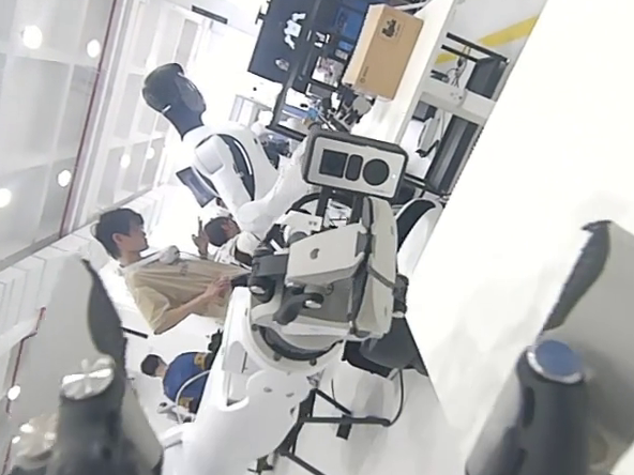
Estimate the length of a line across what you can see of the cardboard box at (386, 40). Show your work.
True span ≈ 33.0 cm
Endpoints: (366, 93), (398, 10)
Span in the image = √((398 - 366)² + (93 - 10)²) = 89 px
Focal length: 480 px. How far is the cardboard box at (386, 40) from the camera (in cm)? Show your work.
Distance = focal length · true span / span in the image = 480 · 33.0 / 89 = 178.0 cm
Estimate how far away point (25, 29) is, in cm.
408.7
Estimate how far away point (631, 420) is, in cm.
7.8
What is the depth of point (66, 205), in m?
5.332
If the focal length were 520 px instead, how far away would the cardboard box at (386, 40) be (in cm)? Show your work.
Distance = focal length · true span / span in the image = 520 · 33.0 / 89 = 192.8 cm
